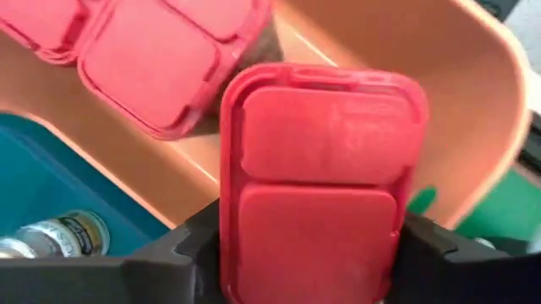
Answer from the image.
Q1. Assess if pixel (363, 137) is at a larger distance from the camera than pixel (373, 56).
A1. No

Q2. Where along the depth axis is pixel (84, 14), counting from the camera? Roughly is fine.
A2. 0.08 metres

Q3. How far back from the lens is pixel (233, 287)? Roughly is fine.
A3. 0.07 metres

